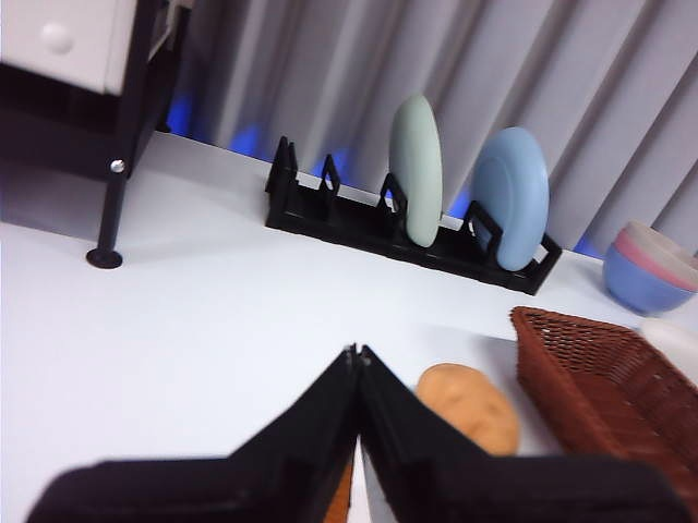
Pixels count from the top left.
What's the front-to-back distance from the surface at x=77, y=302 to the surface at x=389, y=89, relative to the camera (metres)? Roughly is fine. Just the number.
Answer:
0.38
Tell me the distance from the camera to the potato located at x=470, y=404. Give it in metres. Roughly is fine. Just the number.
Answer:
0.36
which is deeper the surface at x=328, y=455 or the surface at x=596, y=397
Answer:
surface at x=596, y=397
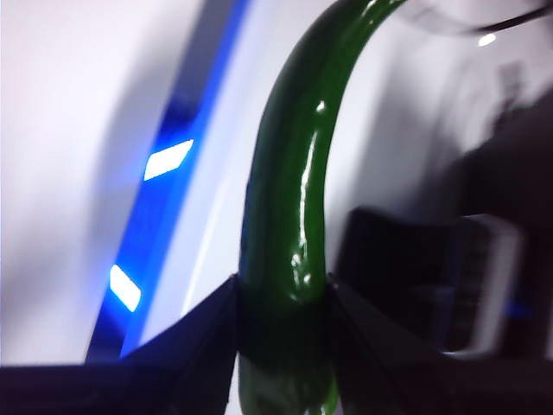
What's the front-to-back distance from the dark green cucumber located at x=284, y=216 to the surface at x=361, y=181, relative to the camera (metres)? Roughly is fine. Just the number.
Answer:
0.20
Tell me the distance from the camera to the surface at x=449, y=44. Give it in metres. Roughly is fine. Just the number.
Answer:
0.37
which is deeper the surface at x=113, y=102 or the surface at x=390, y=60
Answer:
surface at x=390, y=60
